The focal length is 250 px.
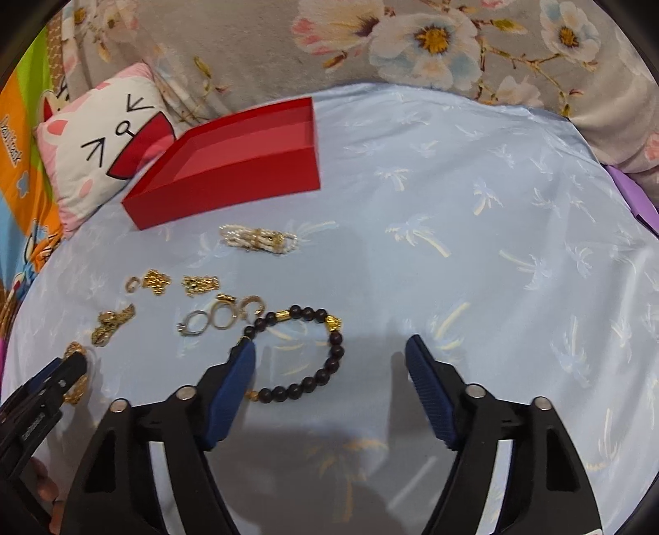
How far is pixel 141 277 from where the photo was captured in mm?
199

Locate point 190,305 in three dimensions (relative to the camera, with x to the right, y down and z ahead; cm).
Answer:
(-10.6, 2.1, 17.1)

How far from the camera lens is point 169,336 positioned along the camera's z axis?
0.155 m

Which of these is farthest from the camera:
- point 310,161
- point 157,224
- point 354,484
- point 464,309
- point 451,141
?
point 451,141

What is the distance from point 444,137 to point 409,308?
27.9 cm

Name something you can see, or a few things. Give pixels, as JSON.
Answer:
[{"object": "beaded bracelet", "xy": [334, 350]}]

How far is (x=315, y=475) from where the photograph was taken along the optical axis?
9.5 cm

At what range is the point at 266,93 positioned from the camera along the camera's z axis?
44.2cm

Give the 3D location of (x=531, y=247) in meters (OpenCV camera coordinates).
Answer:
(0.169, -0.025, 0.165)

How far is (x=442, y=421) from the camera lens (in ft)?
0.224

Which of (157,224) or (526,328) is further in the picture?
(157,224)

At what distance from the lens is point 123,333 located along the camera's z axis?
15.9cm

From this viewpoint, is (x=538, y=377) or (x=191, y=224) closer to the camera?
(x=538, y=377)

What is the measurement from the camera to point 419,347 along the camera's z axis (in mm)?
102

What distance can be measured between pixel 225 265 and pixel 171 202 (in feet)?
0.406

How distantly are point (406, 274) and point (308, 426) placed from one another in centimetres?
11.2

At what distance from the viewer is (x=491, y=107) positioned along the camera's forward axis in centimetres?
35.3

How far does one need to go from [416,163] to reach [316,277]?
0.628 feet
